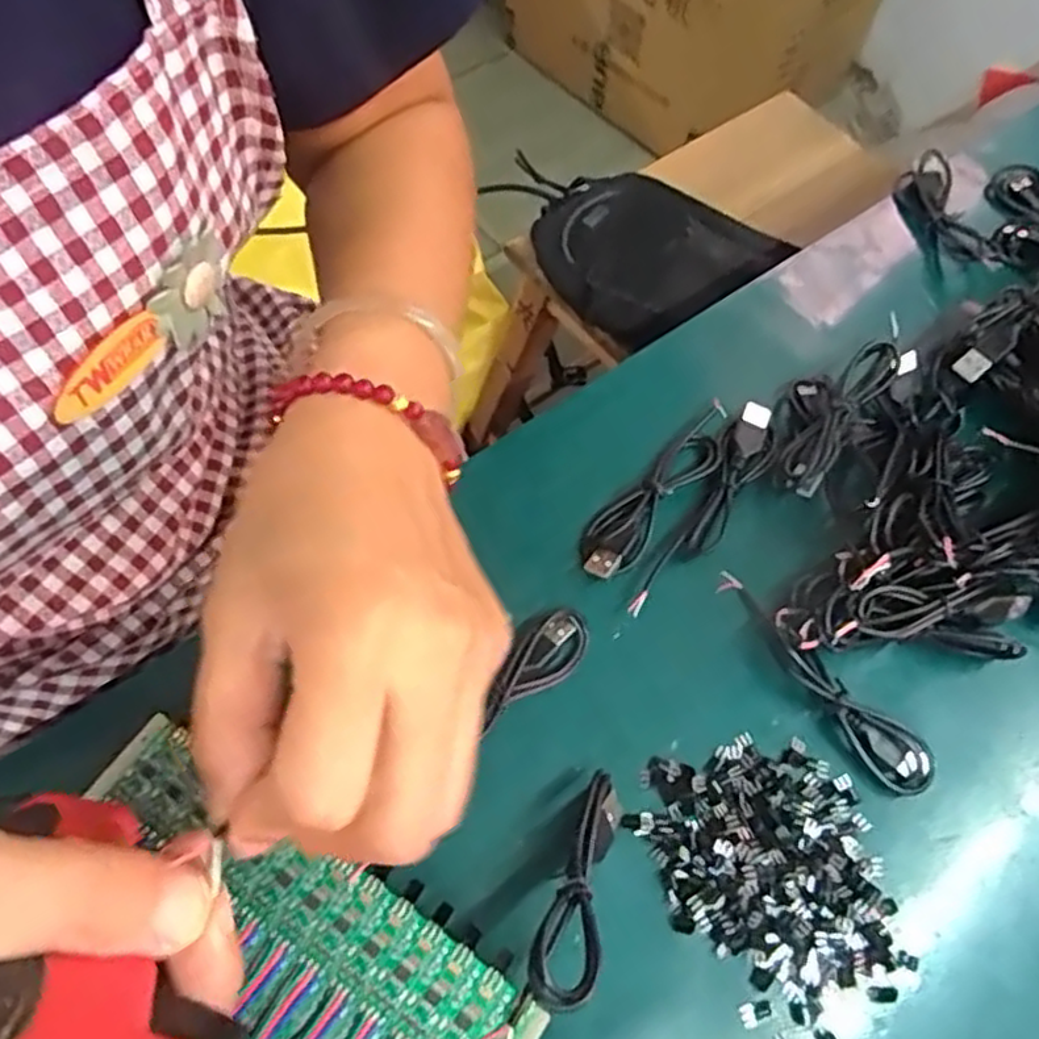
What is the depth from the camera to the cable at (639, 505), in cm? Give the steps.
Opposite edges: (724, 410), (585, 573)
Physical size across the line of sight ≈ 9.7 cm
Apparent size = √((724 − 585)² + (573 − 410)²) = 214 px
Focal length ≈ 840 px
Depth = focal length × physical size ÷ apparent size = 840 × 9.7 ÷ 214 = 38.1 cm
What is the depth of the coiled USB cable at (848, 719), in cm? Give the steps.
Opposite edges: (720, 579), (927, 787)
Physical size across the line of sight ≈ 12.2 cm
Apparent size = √((927 − 720)² + (787 − 579)²) = 293 px
Depth = focal length × physical size ÷ apparent size = 840 × 12.2 ÷ 293 = 35.0 cm
